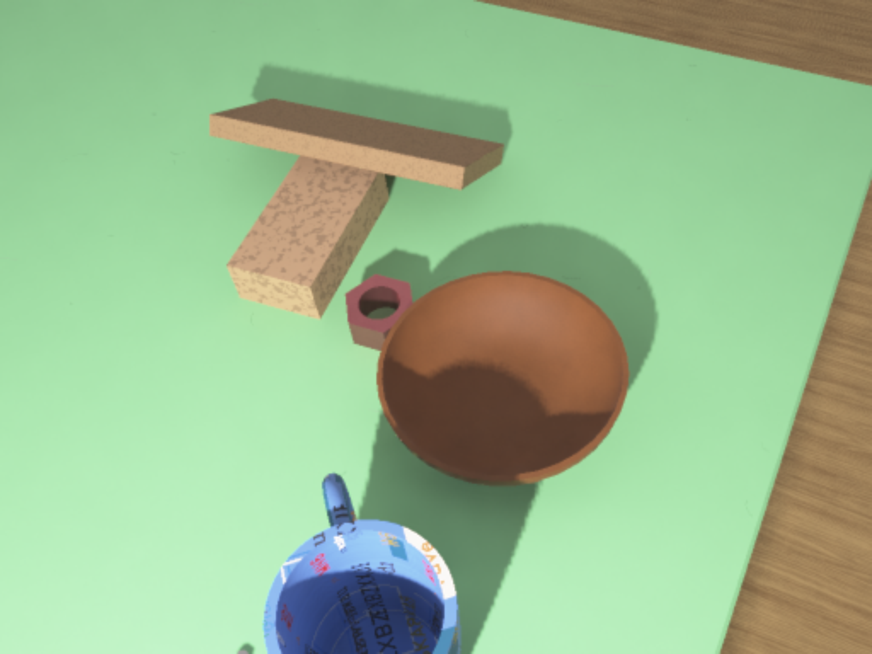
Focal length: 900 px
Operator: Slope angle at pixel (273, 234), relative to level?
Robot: Around 0 deg.
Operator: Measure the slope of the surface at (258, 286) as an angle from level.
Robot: Around 90 deg.
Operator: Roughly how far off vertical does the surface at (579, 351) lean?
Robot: Around 48 deg.
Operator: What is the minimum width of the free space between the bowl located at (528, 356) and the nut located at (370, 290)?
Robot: Around 0.4 inches.
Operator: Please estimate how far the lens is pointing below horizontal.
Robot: Around 53 deg.
